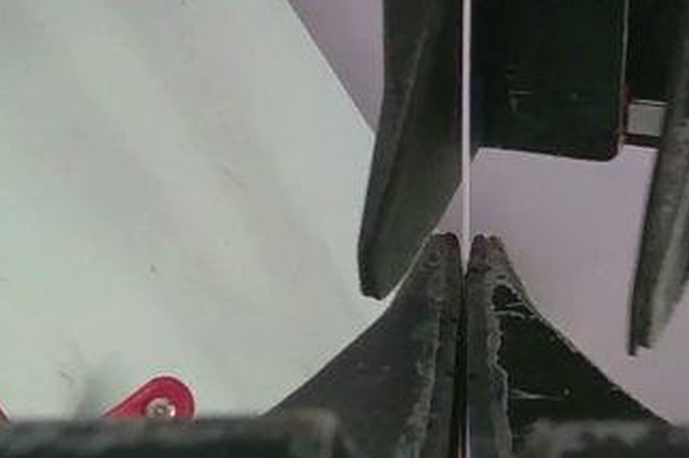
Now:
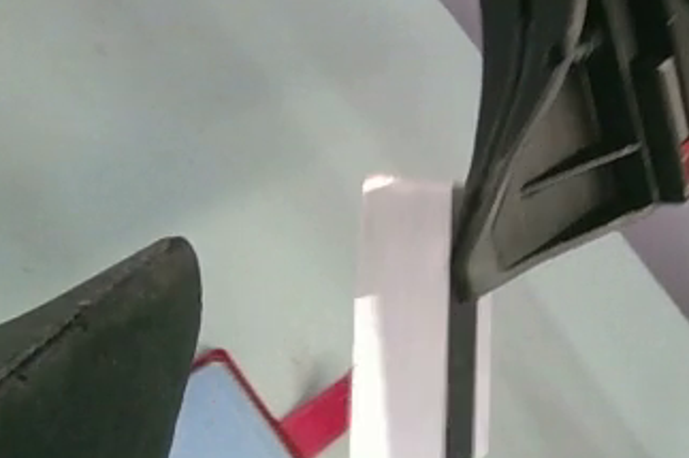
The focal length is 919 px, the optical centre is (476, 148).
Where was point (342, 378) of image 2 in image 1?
[132, 396]
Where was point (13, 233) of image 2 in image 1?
out of view
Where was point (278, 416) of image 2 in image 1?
hidden
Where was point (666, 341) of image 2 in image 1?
hidden
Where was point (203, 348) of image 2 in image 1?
out of view
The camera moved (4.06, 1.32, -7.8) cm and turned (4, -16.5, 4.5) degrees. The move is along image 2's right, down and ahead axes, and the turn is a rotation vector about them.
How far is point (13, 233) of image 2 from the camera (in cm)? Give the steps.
Match in image 1: out of view, so can't triangulate
Depth by eye ≈ 35.7 cm
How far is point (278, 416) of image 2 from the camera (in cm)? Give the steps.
Match in image 1: hidden, so can't triangulate
Depth by eye ≈ 39.5 cm
